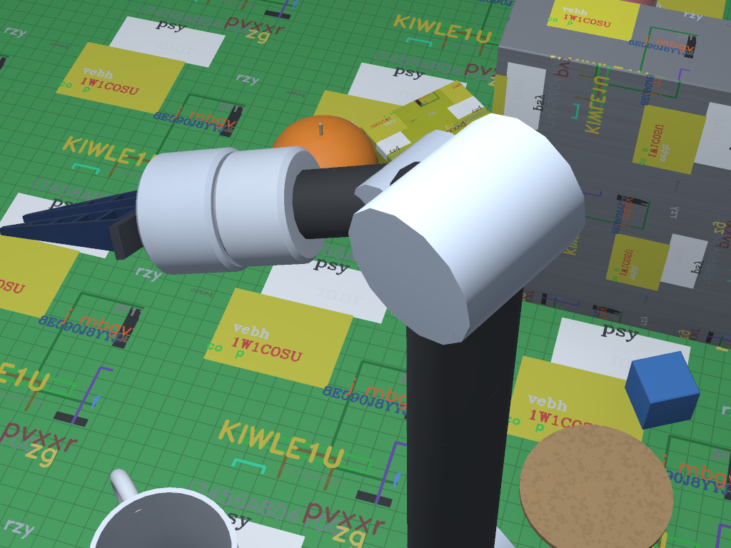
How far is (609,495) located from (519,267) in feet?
1.374

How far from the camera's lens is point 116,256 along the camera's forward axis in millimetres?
720

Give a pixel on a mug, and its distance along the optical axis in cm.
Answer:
(163, 519), 72.0 cm

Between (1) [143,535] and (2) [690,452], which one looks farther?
(2) [690,452]

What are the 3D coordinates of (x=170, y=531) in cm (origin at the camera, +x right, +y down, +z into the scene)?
(-11.2, 14.9, 73.3)

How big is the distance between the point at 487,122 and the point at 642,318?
46.8cm

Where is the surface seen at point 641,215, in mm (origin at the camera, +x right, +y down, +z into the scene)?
(168, -35, 772)

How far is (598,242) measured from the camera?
0.802 metres

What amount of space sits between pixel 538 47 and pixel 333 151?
20.6cm

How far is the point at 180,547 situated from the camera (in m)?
0.750

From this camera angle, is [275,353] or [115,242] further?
[275,353]

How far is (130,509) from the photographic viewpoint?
2.285ft

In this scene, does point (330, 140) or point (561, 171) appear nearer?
point (561, 171)

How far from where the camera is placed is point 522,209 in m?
0.390

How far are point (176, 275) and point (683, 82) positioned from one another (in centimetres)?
38.2

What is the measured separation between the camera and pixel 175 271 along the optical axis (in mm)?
749

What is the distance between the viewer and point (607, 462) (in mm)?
791

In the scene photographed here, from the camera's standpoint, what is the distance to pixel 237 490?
0.786 metres
